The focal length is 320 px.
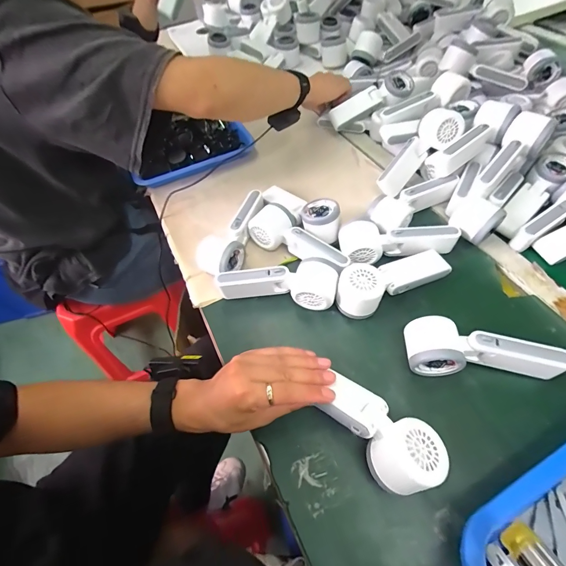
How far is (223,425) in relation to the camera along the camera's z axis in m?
0.343

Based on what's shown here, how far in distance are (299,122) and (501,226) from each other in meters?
0.454

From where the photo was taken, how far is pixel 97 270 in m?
0.693

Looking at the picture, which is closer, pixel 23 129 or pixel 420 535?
pixel 420 535

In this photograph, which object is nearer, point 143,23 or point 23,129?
point 23,129

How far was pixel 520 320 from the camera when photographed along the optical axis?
1.380ft

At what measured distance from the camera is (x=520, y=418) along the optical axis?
355mm

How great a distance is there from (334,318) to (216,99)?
1.120ft

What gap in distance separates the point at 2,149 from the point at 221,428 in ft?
1.823

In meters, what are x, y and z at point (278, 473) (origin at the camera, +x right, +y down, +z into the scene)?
(-0.005, 0.203, 0.345)

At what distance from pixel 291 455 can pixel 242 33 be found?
1118 millimetres

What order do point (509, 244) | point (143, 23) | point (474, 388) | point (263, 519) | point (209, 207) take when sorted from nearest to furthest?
1. point (474, 388)
2. point (509, 244)
3. point (209, 207)
4. point (143, 23)
5. point (263, 519)

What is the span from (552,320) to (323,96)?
1.824ft

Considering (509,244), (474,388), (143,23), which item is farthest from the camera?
(143,23)

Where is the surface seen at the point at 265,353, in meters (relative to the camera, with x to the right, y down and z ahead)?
(-0.019, 0.079, 0.363)

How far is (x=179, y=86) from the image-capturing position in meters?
0.415

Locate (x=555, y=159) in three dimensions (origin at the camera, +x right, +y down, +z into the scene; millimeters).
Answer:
(434, -197, 517)

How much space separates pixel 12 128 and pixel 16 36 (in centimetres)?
13.3

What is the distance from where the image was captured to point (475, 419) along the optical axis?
0.357m

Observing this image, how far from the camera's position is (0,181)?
1.819ft

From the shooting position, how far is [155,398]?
0.371 meters

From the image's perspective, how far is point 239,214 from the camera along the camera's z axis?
51.9 centimetres
